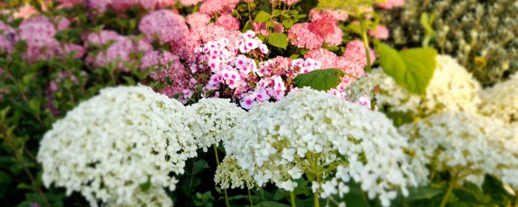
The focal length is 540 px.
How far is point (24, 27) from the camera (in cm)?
82.4
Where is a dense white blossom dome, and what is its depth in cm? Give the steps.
Pixel: (435, 97)
Edge pixels: (348, 92), (479, 89)
Size in the image = sqrt((479 - 348)^2 + (92 - 89)^2) = 131 px
Actual size: about 18.8 cm
Depth = focal length * actual size / size in the image = 540 * 18.8 / 131 = 77.5 cm
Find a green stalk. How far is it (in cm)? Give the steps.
Pixel: (365, 43)
Edge pixels: (361, 16), (369, 72)
Size in the image = sqrt((369 - 361)^2 + (72 - 16)^2) = 57 px
Actual size: about 8.8 cm
Depth = focal length * actual size / size in the image = 540 * 8.8 / 57 = 83.4 cm
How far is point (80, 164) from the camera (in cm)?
77.4
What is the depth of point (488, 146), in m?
0.733
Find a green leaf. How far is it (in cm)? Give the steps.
Pixel: (408, 67)
Edge pixels: (376, 49), (432, 76)
Size in the image = sqrt((432 - 376)^2 + (76 - 49)^2) = 62 px
Actual size: about 8.8 cm
Depth = focal length * actual size / size in the image = 540 * 8.8 / 62 = 76.6 cm
